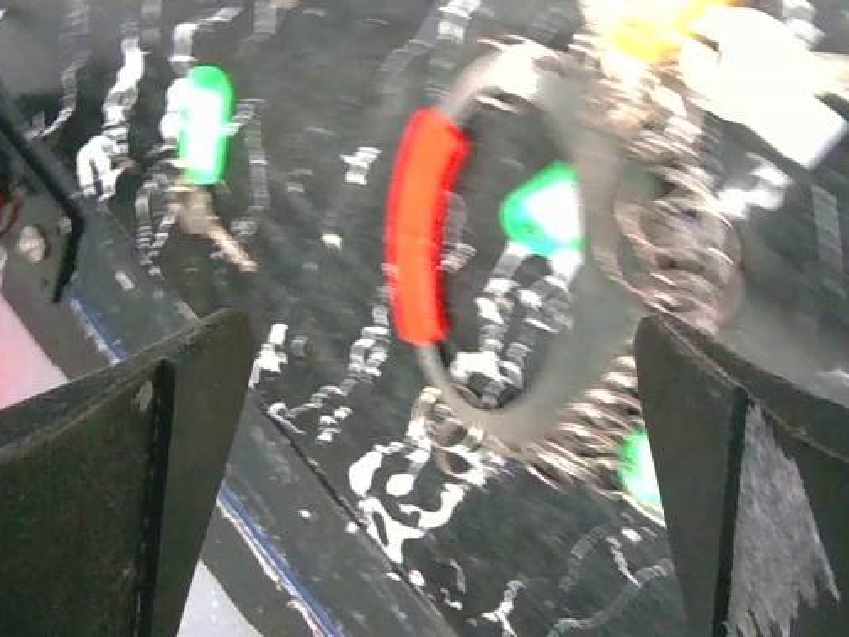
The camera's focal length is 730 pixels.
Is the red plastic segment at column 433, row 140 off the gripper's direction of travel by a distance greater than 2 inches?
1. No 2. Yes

1.

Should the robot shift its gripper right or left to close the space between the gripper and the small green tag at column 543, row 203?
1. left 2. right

2.

